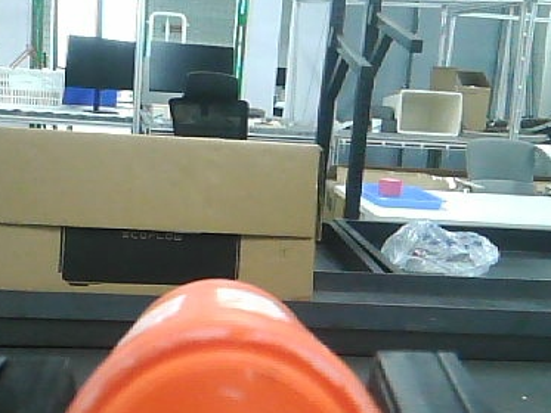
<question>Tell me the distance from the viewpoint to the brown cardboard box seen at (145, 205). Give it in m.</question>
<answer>0.963</answer>
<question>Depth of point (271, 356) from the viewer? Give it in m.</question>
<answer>0.085</answer>
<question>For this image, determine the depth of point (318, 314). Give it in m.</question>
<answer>1.011</answer>
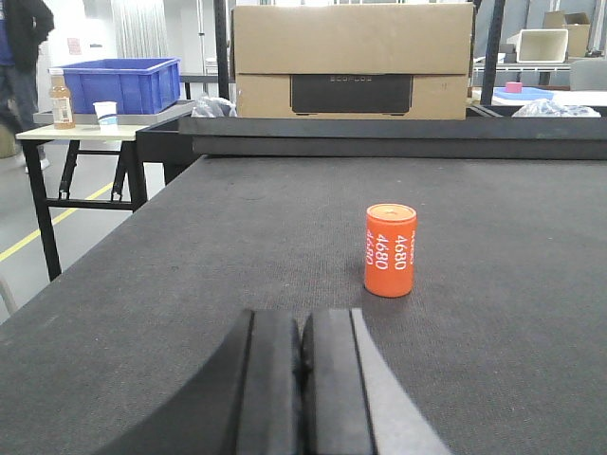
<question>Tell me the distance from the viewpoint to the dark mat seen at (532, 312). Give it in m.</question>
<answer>0.410</answer>
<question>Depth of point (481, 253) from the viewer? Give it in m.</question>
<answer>0.523</answer>
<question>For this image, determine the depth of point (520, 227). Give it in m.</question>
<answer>0.598</answer>
